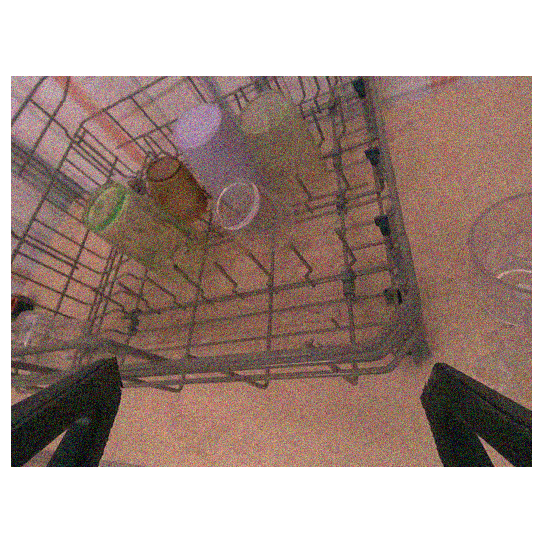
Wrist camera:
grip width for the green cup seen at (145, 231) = 2.6 inches
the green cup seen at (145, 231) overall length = 6.1 inches
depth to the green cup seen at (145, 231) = 14.3 inches
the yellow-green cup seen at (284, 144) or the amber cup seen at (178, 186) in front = the yellow-green cup
